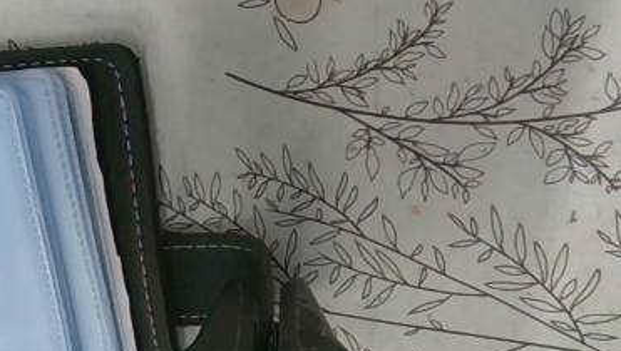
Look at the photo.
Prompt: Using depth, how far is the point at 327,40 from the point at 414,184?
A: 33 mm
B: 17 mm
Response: A

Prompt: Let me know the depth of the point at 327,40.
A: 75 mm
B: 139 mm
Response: B

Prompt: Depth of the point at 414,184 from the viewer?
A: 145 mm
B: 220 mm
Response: A

